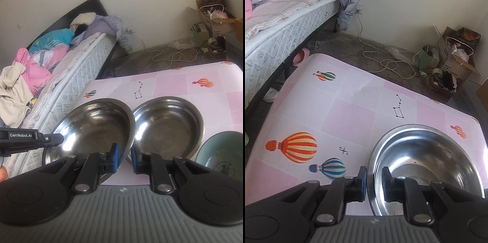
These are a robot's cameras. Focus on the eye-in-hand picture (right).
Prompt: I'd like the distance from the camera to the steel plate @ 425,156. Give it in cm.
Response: 18.9

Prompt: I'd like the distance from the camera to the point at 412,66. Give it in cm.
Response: 147.6

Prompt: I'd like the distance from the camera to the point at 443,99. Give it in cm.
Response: 125.8

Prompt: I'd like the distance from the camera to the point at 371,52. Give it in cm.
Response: 144.7

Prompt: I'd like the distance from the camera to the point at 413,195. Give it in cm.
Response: 7.6

